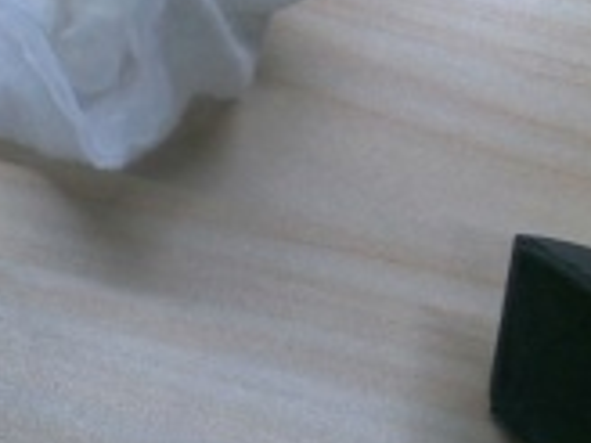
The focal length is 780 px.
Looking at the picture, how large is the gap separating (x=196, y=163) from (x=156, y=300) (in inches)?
0.94

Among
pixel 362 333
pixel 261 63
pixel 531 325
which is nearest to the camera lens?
pixel 531 325

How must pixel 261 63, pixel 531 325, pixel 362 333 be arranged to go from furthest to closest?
pixel 261 63
pixel 362 333
pixel 531 325

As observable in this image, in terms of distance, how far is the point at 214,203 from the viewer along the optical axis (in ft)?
0.386

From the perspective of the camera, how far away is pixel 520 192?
130 mm

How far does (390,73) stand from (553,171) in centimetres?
2.9

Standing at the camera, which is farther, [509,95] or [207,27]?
[509,95]

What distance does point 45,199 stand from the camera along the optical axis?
112 millimetres

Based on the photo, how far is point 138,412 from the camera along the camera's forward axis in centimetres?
10.0

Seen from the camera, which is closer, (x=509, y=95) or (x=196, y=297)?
(x=196, y=297)

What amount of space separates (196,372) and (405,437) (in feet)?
0.092

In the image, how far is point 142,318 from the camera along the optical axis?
0.349 ft

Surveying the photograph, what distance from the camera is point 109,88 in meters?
0.096

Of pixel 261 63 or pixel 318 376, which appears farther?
pixel 261 63

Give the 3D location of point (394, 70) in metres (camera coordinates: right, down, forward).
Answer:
(0.015, -0.025, 0.137)

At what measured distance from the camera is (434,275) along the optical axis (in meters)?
0.120

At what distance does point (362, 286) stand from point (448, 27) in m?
0.054

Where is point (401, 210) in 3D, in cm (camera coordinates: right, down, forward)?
(1.5, -0.2, 12.4)

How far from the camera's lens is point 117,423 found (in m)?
0.099

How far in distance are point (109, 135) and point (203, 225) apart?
0.027m

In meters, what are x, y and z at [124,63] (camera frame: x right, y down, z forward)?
(-0.021, -0.020, 0.095)

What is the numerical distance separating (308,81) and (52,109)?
0.049 meters

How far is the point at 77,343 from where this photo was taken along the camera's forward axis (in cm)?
10.2
